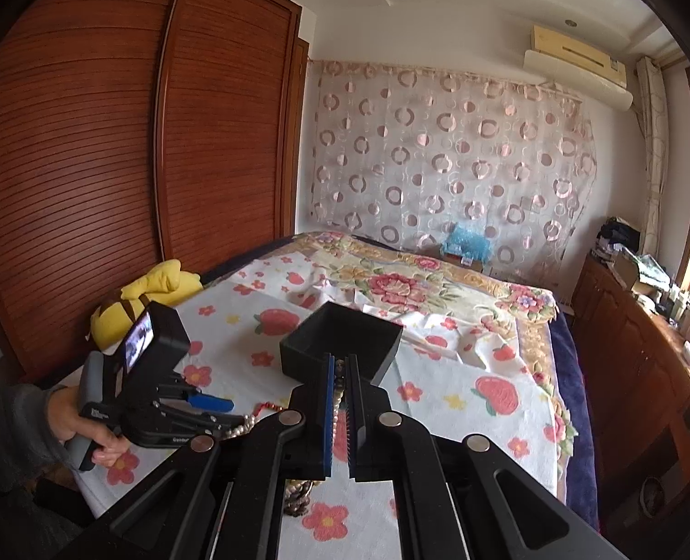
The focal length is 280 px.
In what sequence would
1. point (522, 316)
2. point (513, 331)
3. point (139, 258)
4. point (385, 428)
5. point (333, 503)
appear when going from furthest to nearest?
point (522, 316)
point (513, 331)
point (139, 258)
point (333, 503)
point (385, 428)

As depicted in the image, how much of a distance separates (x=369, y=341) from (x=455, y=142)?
1892 millimetres

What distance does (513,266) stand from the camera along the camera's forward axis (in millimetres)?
1856

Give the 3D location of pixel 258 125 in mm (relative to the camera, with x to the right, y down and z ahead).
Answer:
(-397, -730, 1134)

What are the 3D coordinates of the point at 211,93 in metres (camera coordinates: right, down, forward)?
(-0.513, -0.738, 0.829)

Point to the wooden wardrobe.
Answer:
(90, 169)

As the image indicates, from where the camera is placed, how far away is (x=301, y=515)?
195 millimetres

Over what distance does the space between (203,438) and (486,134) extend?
2185 mm

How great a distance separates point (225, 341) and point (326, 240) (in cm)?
117.1

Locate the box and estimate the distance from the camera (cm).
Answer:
(341, 342), 43.7 cm

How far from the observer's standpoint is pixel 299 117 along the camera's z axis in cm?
209.1

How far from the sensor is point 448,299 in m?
1.168

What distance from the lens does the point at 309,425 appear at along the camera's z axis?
77 mm

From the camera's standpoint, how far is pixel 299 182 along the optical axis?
2.414 meters

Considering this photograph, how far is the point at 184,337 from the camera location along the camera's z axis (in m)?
0.193

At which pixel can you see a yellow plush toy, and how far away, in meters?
(135, 296), 0.605 meters

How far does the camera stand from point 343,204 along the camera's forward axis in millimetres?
2326

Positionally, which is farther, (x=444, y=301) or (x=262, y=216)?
(x=262, y=216)

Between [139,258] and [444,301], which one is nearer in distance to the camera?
[139,258]

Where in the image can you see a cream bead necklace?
[340, 388]

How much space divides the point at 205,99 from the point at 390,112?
148.5 centimetres
